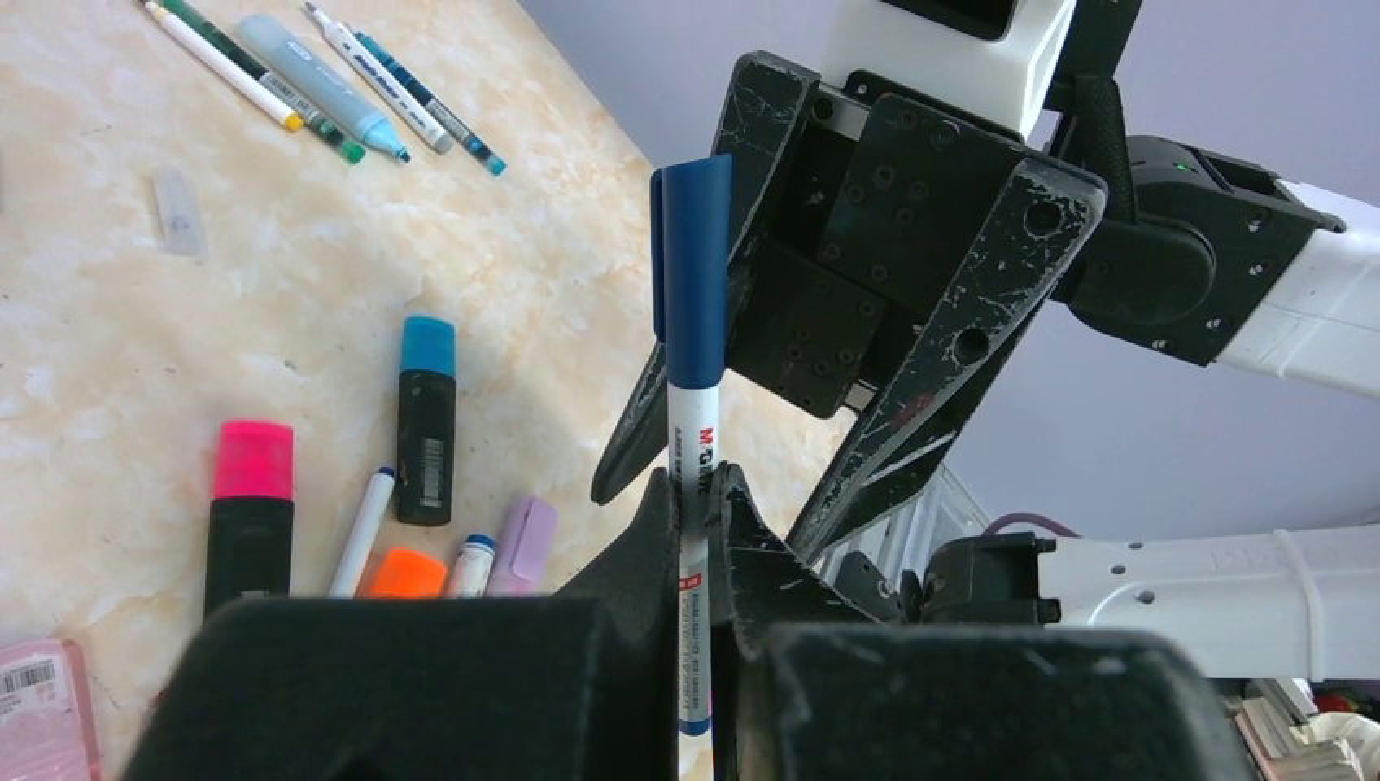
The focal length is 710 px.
[request] Give your best guess for how wide the blue-capped marker near column 428, row 334 is. (in inches)
[reply] Approximately 1.0 inches
